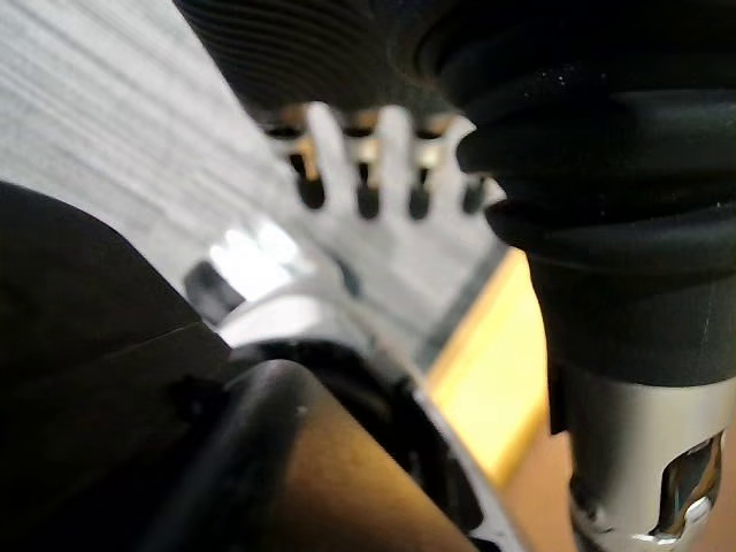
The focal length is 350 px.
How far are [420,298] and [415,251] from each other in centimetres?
8.8

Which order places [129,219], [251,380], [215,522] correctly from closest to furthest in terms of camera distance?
[215,522] < [251,380] < [129,219]

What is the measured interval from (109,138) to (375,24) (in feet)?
2.053

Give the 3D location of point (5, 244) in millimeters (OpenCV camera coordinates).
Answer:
(-74, -8, 69)

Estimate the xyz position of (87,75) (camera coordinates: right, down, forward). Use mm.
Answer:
(-417, -303, 498)

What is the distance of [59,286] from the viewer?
6.8cm

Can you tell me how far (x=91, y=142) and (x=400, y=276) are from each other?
0.514 metres

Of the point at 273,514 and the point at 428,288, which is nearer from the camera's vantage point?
the point at 273,514

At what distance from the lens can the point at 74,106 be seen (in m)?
0.497

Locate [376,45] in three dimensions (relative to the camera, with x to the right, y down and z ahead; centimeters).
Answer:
(0.0, -4.7, 6.9)

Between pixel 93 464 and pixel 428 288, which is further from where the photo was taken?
pixel 428 288

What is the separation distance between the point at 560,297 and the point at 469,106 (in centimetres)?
3.7

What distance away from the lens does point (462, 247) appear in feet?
2.154

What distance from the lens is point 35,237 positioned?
74 mm

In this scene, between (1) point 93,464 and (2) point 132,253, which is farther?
(2) point 132,253

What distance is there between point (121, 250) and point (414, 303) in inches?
23.04

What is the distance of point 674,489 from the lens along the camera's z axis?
0.076m

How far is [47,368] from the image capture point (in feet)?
0.203

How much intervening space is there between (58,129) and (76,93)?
5.8 cm

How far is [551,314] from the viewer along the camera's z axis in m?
0.068

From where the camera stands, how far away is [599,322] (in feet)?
0.203

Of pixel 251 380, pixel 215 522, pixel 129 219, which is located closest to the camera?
pixel 215 522

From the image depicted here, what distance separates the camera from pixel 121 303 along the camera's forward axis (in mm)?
64
